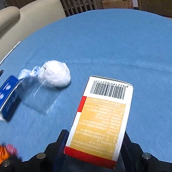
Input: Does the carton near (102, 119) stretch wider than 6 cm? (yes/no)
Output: no
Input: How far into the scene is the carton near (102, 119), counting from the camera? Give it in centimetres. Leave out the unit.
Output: 9.4
